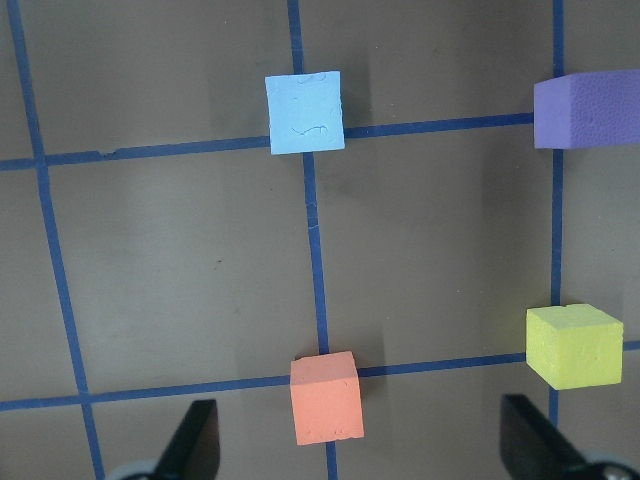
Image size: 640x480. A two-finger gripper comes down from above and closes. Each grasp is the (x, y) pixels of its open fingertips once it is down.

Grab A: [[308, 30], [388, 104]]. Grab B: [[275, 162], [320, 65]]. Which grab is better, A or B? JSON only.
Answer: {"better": "B", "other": "slips"}

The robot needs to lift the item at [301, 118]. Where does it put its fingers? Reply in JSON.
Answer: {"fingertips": [[258, 119], [351, 112]]}

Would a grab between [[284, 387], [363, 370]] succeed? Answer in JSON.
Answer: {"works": true}

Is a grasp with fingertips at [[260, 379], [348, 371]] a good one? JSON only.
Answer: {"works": false, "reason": "finger_hits_object"}

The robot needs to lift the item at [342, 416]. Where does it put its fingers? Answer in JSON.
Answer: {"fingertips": [[283, 399], [369, 389]]}

